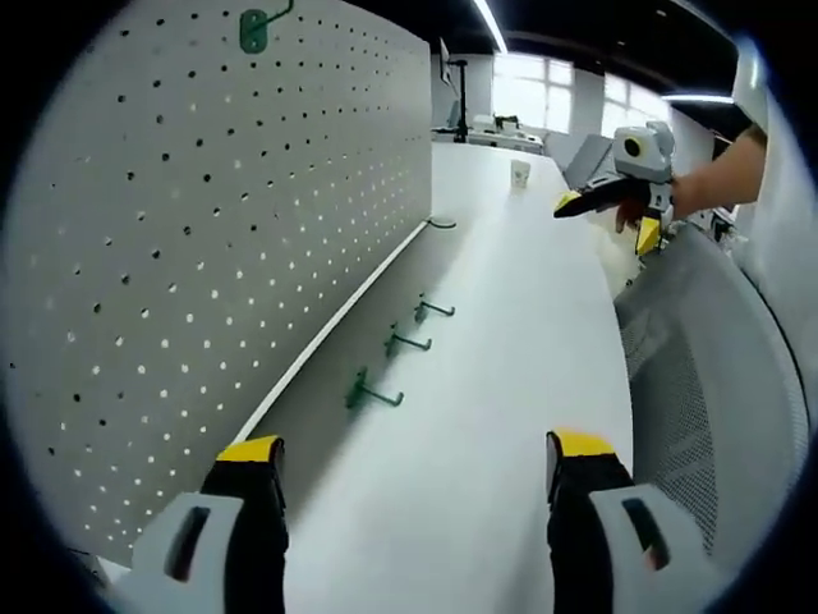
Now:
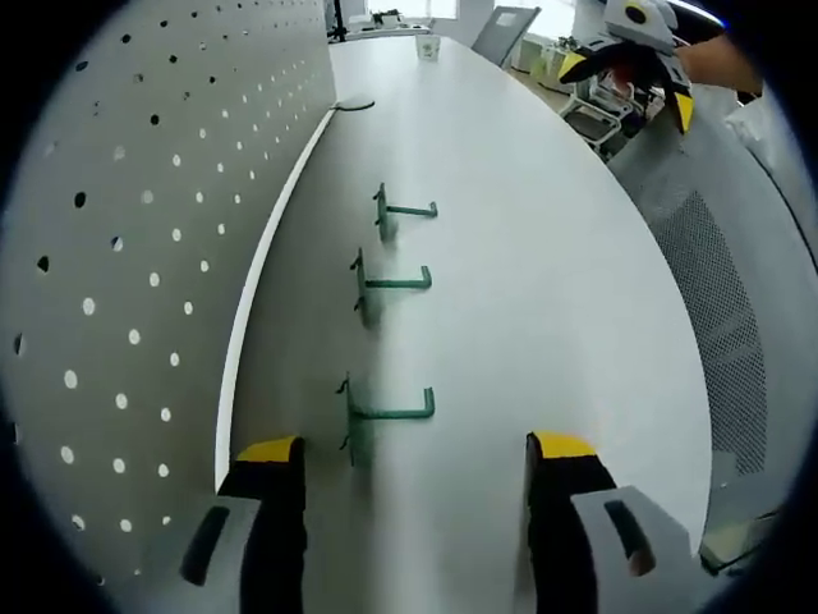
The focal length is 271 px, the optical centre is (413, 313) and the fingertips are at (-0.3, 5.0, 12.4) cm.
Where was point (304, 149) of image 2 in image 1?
[394, 249]
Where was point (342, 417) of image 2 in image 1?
[354, 387]
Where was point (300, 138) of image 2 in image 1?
[389, 242]
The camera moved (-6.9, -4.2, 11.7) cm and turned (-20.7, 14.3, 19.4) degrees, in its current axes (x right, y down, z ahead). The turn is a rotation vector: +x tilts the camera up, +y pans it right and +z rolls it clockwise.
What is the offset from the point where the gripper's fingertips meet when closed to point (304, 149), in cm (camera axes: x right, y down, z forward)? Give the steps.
Same point in image 1: (394, 249)
Lens distortion: too large to triangulate
Estimated depth: about 22.3 cm
Right of the camera: about -11.1 cm
Down from the camera: about -16.8 cm
From the fingertips = (right, down, depth) - fingertips = (-11.1, -16.8, 22.3) - (-0.3, 5.0, 12.4) = (-10.8, -21.8, 9.9) cm
Is that point where the fingertips would close? no
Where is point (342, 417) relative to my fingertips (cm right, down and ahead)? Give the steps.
Same point in image 1: (354, 387)
Lens distortion: small
Corrected for the turn = (354, 387) rotated by (20.7, -14.3, -19.4) degrees = (296, 318)
Shift in y = 318 - 417 = -99 px
Pixels from centre = 318 - 313 = 5 px
Depth = (focal length * move down - pixels from centre * move ahead) / shift = (271 * (-4.2) - 5 * 11.7) / (-99) = (-1138.2 - 58.5) / (-99) = -1196.7 / (-99) = 12.1 cm
Right of the camera: about -3.4 cm
Down from the camera: about 5.1 cm
From the fingertips = (right, down, depth) - fingertips = (-3.4, 5.1, 12.1) - (-0.3, 5.0, 12.4) = (-3.1, 0.1, -0.3) cm
Is that point where the fingertips would close? maybe
